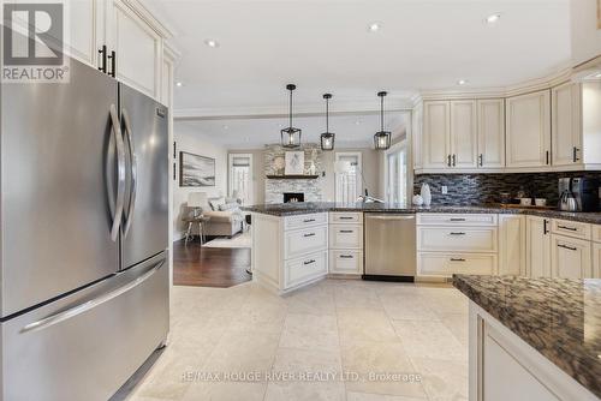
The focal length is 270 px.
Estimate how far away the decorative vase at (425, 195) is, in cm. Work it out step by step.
Endpoints: (424, 182), (427, 206)
True span ≈ 33.4 cm
Span in pixels = √((427 - 424)² + (206 - 182)²) = 24 px
Distance from the camera = focal length × true span / span in pixels = 270 × 33.4 / 24 = 375.8 cm
